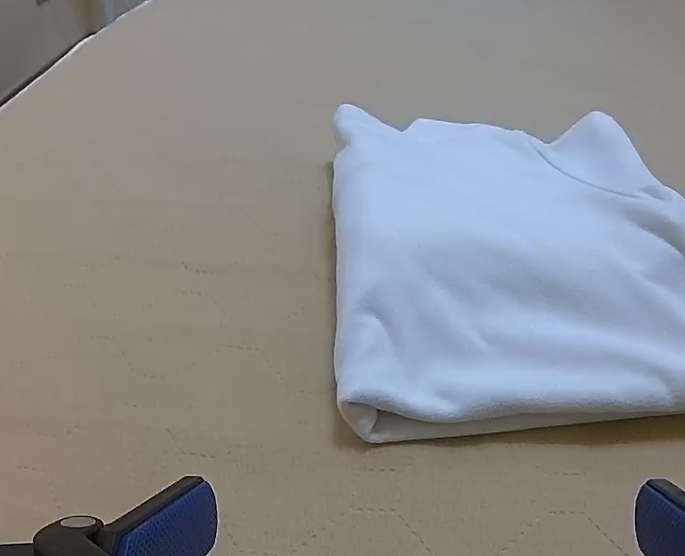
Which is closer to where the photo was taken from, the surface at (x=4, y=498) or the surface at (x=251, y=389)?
The surface at (x=4, y=498) is closer.
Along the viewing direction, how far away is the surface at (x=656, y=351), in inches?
12.7 inches from the camera.
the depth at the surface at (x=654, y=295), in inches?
Around 13.4 inches.
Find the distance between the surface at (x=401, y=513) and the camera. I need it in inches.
11.3 inches, roughly.
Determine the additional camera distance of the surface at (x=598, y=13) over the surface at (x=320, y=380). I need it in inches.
My estimate is 26.7 inches.
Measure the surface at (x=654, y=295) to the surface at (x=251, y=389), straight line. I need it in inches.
Approximately 9.2 inches.
